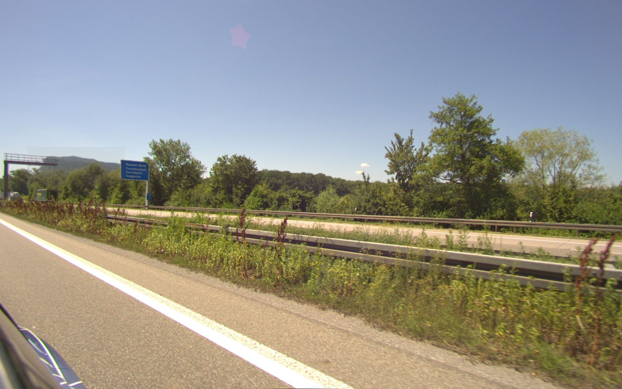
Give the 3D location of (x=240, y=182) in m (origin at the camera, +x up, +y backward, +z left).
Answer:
(1.49, -45.34, 9.16)

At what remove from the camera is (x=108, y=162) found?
57565 mm

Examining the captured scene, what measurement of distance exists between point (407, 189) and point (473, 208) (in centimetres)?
785

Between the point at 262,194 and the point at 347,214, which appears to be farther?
the point at 262,194

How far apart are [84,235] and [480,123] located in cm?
2479

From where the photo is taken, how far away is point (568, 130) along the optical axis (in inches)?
993

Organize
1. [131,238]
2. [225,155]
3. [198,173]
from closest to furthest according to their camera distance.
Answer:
[131,238] < [225,155] < [198,173]

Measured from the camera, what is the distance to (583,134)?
23713 mm

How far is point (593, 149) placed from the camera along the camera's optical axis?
80.0ft

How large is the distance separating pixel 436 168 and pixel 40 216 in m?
27.7

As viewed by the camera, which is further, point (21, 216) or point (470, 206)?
point (21, 216)

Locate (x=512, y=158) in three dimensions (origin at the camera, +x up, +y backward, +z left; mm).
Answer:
(2413, -22912, -14594)

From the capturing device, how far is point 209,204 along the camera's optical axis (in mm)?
50797

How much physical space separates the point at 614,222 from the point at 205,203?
47188 mm

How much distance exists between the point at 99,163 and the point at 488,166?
59.8 metres

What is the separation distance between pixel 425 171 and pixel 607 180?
12.6m

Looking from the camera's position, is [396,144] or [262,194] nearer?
[396,144]

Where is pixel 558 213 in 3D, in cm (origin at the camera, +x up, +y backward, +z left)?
(-123, -2030, -1583)

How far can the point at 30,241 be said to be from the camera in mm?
11199

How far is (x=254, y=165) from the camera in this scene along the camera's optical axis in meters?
45.1

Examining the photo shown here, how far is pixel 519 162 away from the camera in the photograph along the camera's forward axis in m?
23.5

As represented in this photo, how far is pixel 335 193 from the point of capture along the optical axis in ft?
121

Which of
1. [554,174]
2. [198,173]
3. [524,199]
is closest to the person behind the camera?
[524,199]
